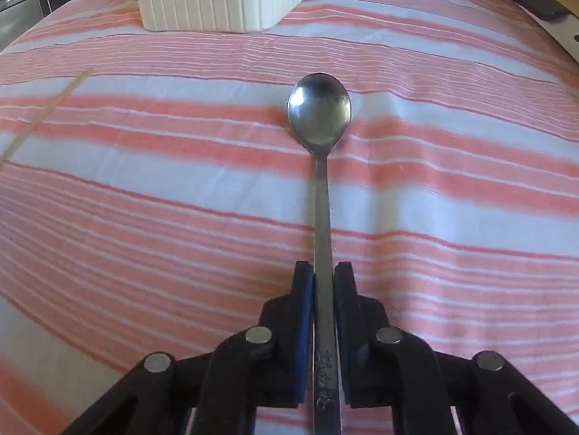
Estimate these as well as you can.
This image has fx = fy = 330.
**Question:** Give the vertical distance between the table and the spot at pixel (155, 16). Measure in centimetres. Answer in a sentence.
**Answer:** Measured up from the table, the spot at pixel (155, 16) is at 1.5cm.

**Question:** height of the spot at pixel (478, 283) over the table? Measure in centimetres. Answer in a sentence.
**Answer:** Measured up from the table, the spot at pixel (478, 283) is at 0.0cm.

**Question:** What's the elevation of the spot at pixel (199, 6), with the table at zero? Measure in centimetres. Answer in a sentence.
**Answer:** Measured up from the table, the spot at pixel (199, 6) is at 2.6cm.

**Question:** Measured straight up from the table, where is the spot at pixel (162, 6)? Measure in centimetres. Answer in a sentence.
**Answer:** The spot at pixel (162, 6) is 2.7cm above the table.

